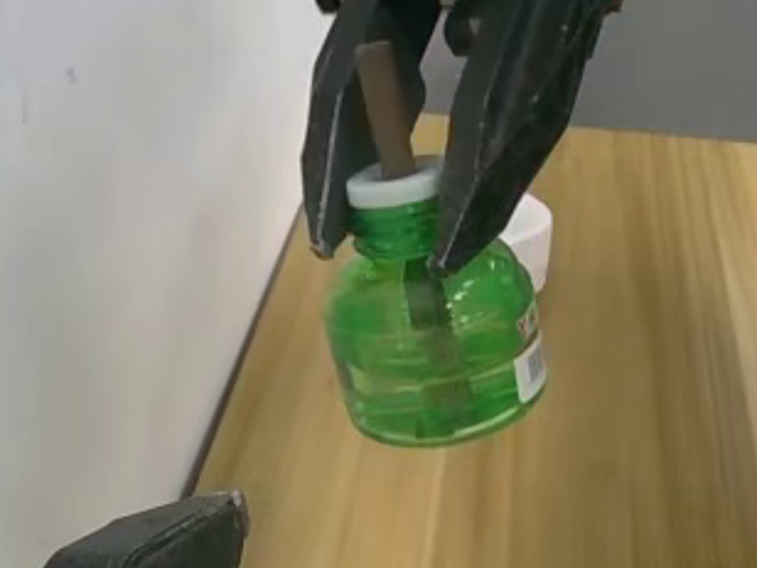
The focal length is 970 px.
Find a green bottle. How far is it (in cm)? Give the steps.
Pixel: (436, 352)
Edge pixels: (409, 177), (451, 442)
Size in the image = √((451 − 409)² + (442 − 177)²) = 268 px
Actual size ≈ 5.4 cm
Depth = focal length × actual size ÷ size in the image = 970 × 5.4 ÷ 268 = 19.5 cm
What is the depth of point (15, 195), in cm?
25.2
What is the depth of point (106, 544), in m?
0.082
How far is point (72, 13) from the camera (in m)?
0.272
